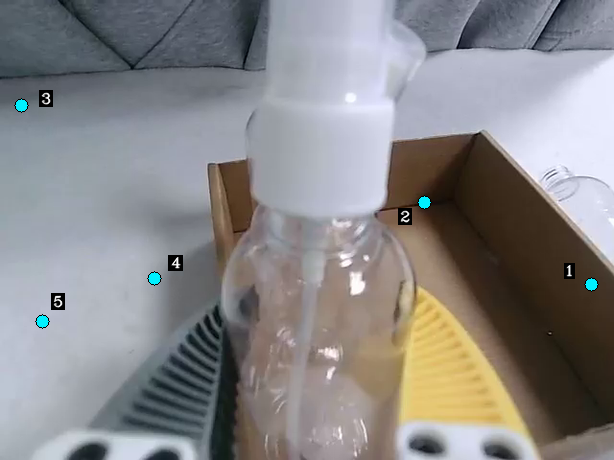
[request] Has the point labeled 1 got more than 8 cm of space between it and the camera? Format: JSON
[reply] {"answer": true}
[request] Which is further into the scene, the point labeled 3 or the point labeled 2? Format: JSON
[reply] {"answer": "point labeled 3"}
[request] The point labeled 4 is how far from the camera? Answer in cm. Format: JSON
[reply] {"answer_cm": 24.8}
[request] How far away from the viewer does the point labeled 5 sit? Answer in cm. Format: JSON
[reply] {"answer_cm": 22.9}
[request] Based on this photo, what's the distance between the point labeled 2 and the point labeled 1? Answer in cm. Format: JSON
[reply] {"answer_cm": 11.4}
